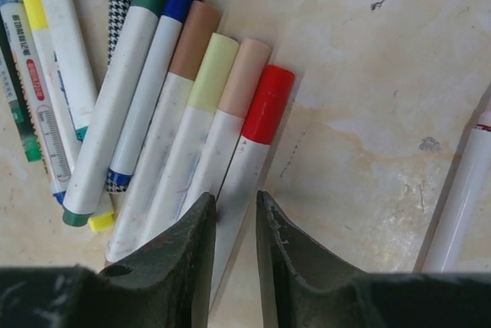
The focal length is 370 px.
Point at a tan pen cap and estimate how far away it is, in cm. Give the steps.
Position in the image: (202, 24)
Opposite edges: (182, 76), (209, 5)
Span in the image = √((209 − 182)² + (76 − 5)²) = 76 px
Real span ≈ 3.0 cm
Distance from the camera = focal length × real span ÷ span in the image = 370 × 3.0 ÷ 76 = 14.6 cm
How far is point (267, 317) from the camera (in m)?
0.115
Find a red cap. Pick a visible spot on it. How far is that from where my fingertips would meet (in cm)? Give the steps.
Where the fingertips would meet: pixel (236, 200), depth ≈ 14.9 cm
Red cap: pixel (268, 104), depth ≈ 14.3 cm
Ahead = object depth − fingertip depth = 14.3 − 14.9 = -0.6 cm
Right of the fingertips ≈ 1.3 cm
Down from the fingertips ≈ -3.8 cm
Distance = √(ahead² + right² + down²) = √((-0.6)² + 1.3² + (-3.8)²) = 4.1 cm
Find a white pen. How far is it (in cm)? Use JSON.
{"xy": [467, 184], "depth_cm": 13.5}
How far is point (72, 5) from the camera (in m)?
0.156
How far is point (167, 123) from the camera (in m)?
0.150
